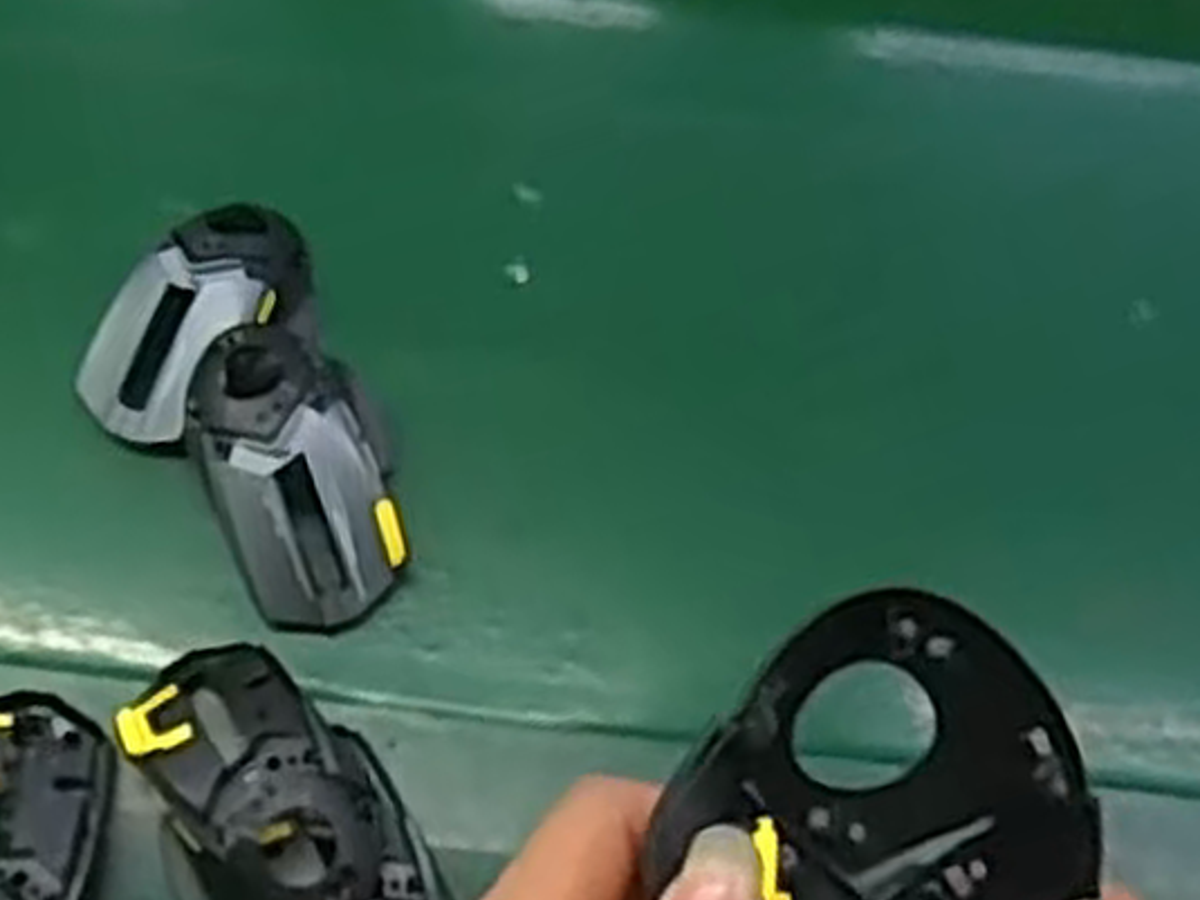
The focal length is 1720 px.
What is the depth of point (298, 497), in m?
0.648
